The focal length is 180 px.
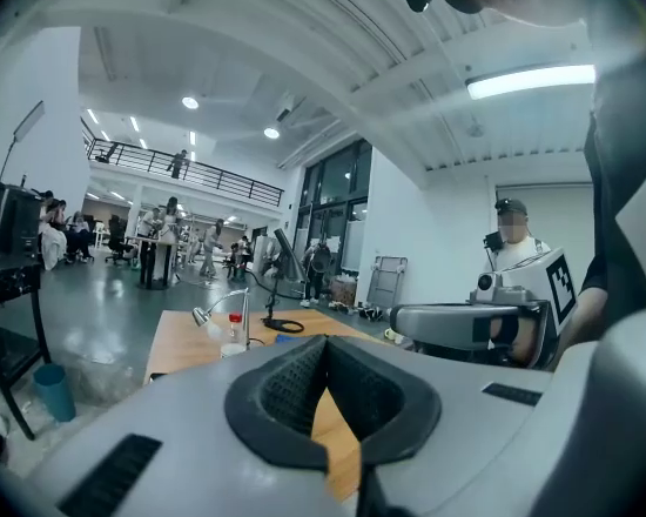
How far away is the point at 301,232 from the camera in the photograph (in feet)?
18.41

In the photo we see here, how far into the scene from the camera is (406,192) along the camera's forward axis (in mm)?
2933

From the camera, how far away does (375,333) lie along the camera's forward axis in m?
2.33

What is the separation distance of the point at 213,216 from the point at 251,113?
131.08 inches

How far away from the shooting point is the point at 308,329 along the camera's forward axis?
938mm

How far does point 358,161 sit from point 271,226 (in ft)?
12.02

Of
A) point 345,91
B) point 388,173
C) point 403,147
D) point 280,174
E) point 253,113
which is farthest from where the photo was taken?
point 280,174

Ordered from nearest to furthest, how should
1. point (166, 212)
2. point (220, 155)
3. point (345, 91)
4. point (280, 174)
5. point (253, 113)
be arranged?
point (345, 91) → point (166, 212) → point (253, 113) → point (220, 155) → point (280, 174)

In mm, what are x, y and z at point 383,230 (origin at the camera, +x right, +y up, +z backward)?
(1151, 522, -3237)

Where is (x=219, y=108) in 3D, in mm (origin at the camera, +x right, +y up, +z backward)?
(-2733, 3883, -3349)

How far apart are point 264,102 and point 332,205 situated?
3.31 m

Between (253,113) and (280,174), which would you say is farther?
(280,174)

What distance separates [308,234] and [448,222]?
12.392 ft

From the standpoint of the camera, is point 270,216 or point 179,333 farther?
point 270,216

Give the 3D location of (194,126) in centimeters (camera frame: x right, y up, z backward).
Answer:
(-385.9, 390.3, -380.4)

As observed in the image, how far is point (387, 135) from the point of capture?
5.949 ft

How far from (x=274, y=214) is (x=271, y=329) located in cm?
557.6

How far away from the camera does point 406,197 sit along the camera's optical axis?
292.0 cm

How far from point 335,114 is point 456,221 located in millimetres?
2251

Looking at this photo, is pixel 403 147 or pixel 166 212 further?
pixel 166 212

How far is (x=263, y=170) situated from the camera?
5634 millimetres

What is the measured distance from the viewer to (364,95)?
138.7 centimetres

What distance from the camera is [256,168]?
216.23 inches
